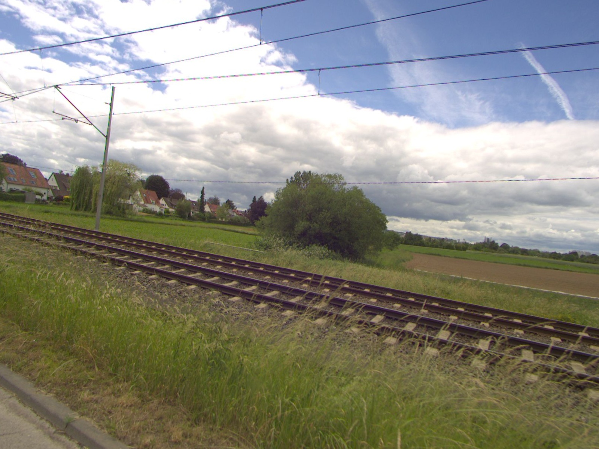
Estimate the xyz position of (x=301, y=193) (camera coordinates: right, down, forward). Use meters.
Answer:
(0.24, -3.01, 37.03)

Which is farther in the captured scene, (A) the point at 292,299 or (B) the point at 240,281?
(B) the point at 240,281

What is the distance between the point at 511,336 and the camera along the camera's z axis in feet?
22.1

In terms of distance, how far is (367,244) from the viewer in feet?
118

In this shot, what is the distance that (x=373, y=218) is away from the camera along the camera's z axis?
35529 millimetres

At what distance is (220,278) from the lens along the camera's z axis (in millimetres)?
9901

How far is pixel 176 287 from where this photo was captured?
8.06m

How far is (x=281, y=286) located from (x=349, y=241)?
97.2 ft

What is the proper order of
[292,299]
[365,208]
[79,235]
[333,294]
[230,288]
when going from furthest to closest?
[365,208] → [79,235] → [333,294] → [292,299] → [230,288]

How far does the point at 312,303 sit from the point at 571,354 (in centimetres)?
482

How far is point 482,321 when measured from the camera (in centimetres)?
853

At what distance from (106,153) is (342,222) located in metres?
21.4

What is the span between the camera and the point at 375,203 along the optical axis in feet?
117

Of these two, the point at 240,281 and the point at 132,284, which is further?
the point at 240,281

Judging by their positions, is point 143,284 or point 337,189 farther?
point 337,189

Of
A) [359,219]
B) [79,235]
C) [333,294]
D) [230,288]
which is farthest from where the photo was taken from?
[359,219]

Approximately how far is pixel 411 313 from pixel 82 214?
241 ft

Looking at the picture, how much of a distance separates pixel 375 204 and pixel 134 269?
28.7 meters

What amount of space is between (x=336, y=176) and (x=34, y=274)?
3422 centimetres

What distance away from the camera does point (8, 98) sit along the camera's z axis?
57.1ft

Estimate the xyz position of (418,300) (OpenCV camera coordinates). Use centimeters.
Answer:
(341, 211, 1068)

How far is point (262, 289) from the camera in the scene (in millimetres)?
9288

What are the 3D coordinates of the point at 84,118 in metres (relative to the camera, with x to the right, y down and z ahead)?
(-12.30, -5.87, 20.87)
